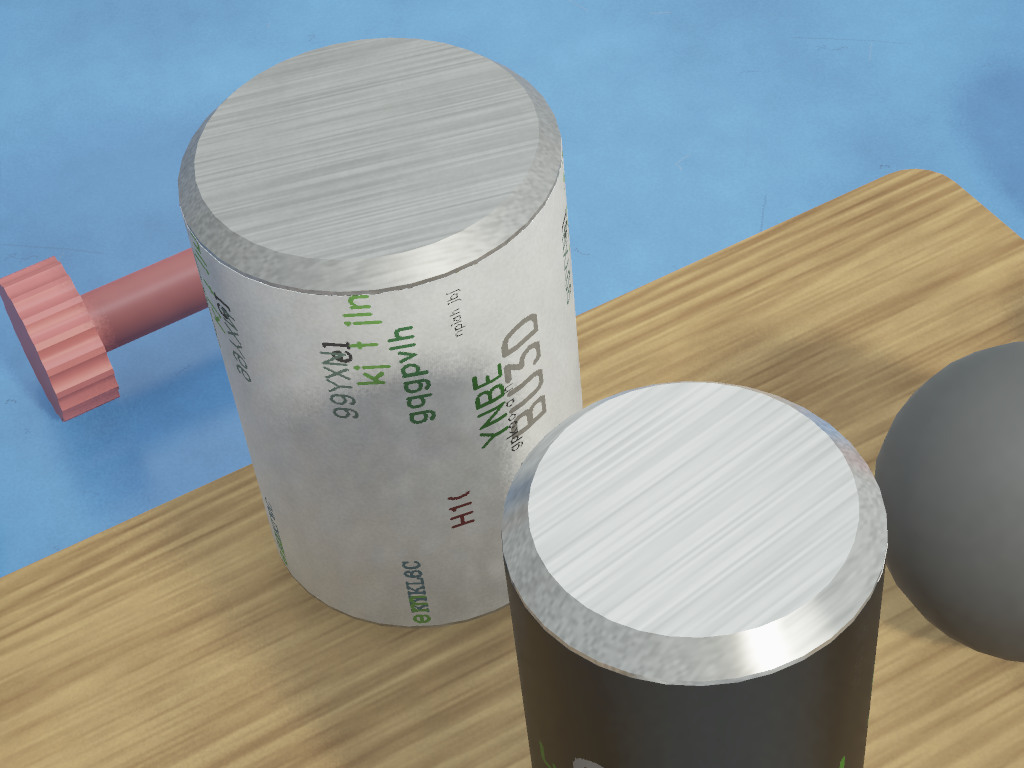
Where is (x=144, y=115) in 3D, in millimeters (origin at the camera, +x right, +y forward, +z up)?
(-109, 539, 79)

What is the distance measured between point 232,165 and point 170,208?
17.0 centimetres

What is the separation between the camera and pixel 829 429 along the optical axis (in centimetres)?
25.9

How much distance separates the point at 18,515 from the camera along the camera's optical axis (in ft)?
1.429

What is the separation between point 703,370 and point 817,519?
0.206 meters

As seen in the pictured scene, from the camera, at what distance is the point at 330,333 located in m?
0.333

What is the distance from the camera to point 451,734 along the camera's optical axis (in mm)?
384

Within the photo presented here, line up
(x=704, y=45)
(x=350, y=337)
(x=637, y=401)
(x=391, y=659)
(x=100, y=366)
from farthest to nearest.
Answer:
(x=704, y=45)
(x=100, y=366)
(x=391, y=659)
(x=350, y=337)
(x=637, y=401)

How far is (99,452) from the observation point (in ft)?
1.468

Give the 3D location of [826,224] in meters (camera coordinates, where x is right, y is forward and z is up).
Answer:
(0.083, 0.482, 0.042)

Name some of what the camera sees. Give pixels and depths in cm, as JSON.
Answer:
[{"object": "can", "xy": [388, 312], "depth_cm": 32.8}]

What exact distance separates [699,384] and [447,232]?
79mm

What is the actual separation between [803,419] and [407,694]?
161 mm

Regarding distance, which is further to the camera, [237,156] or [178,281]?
[178,281]

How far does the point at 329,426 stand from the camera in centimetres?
35.3

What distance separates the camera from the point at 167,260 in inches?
17.88

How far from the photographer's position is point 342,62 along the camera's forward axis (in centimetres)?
36.4

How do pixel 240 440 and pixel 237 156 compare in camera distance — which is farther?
pixel 240 440
